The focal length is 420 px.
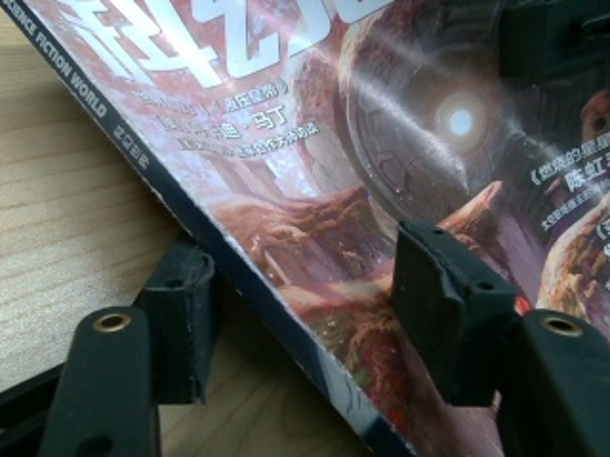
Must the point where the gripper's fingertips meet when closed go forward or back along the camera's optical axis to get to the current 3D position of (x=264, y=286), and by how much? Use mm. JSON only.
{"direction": "back", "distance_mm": 39}

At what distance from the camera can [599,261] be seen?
6.20 inches

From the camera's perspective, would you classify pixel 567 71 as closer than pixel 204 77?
No

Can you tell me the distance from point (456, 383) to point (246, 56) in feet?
0.34

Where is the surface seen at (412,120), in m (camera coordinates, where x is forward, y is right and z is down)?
(0.149, 0.037, -0.038)

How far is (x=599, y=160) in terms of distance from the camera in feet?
0.55

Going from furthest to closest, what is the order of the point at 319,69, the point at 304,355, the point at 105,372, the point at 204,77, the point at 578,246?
the point at 578,246 → the point at 319,69 → the point at 204,77 → the point at 304,355 → the point at 105,372

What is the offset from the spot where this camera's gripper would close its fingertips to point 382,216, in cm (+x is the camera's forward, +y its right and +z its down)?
(1.0, 2.3, -1.1)

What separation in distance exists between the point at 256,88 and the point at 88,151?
5.6 centimetres

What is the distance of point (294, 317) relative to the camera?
0.240 feet

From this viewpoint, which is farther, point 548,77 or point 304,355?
point 548,77

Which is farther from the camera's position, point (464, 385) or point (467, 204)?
point (467, 204)

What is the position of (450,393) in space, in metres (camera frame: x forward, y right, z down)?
(0.076, 0.026, 0.030)

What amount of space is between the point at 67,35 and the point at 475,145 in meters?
0.13

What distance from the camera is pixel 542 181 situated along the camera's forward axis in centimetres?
16.0

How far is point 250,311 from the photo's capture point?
0.10 metres

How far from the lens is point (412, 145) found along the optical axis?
0.479 ft

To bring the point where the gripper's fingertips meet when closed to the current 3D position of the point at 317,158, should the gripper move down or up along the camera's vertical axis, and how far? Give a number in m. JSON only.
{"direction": "up", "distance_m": 0.028}

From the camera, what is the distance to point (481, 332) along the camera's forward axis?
7.3cm

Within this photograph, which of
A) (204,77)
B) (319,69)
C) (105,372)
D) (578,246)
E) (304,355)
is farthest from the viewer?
(578,246)

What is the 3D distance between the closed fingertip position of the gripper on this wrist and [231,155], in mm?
34

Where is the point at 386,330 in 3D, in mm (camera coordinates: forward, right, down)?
(98, 18, 24)

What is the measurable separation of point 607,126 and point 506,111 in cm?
4.3

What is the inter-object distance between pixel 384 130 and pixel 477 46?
0.140 feet

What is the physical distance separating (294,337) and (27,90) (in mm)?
122

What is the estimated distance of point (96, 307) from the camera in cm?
9.8

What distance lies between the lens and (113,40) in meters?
0.10
